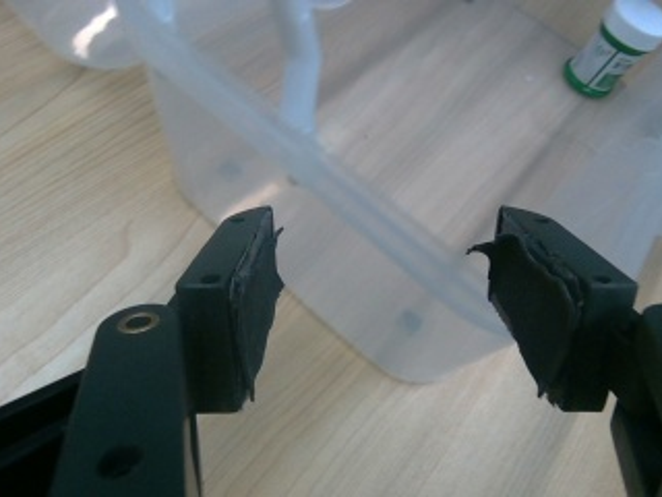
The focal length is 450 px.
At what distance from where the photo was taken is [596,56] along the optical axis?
29.6cm

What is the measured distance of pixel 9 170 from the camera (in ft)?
0.717

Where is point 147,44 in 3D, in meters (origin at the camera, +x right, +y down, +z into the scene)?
(-0.057, -0.063, 0.141)

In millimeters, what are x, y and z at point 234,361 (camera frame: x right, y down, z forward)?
(-17, 20, 80)

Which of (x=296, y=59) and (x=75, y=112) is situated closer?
(x=75, y=112)

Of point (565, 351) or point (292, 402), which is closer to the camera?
point (565, 351)

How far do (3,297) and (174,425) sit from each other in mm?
180

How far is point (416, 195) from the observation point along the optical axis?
0.249 m

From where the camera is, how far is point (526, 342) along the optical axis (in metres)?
0.091

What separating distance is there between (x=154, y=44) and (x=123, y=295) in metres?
0.108

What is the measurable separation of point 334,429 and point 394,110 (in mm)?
188

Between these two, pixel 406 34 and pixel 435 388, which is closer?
pixel 435 388

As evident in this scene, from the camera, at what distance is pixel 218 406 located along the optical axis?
0.272ft

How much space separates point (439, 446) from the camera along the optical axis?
19.0cm

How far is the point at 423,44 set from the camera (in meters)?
0.311

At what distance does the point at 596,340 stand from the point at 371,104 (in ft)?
0.743

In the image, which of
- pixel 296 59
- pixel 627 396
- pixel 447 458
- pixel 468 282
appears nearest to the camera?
pixel 627 396

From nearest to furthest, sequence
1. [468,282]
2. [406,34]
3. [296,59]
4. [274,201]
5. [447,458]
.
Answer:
[468,282] < [274,201] < [447,458] < [296,59] < [406,34]

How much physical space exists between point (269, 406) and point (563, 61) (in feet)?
1.063

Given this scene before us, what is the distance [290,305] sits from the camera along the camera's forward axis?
0.210 m

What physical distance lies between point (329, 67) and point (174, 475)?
0.274 m

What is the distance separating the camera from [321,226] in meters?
0.153

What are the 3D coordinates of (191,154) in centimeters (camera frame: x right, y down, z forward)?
(-5.7, -3.9, 18.8)
